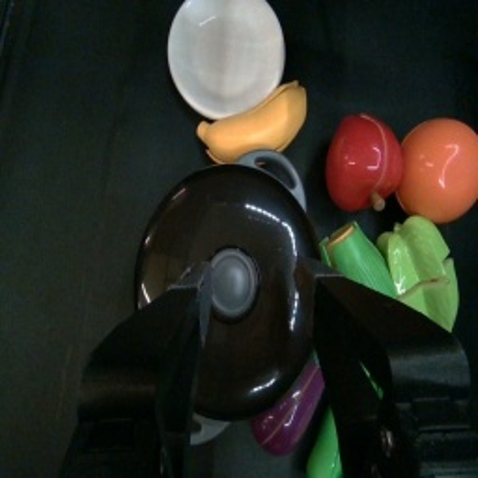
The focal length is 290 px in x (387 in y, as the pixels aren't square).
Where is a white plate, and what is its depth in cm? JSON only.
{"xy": [226, 47], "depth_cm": 25.3}
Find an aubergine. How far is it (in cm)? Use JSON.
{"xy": [290, 415], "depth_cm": 18.6}
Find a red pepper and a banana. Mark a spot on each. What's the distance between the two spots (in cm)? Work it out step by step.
Red pepper: at (363, 159), depth ≈ 20.4 cm
Banana: at (256, 124), depth ≈ 22.2 cm
Offset across the image ≈ 7.7 cm
Depth offset = 22.2 - 20.4 = 1.8 cm
Total distance = √(offset across the image² + depth offset²) = √(7.7² + 1.8²) = 7.9 cm
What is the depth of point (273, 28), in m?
0.251
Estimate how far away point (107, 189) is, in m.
0.237
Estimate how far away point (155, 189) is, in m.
0.240
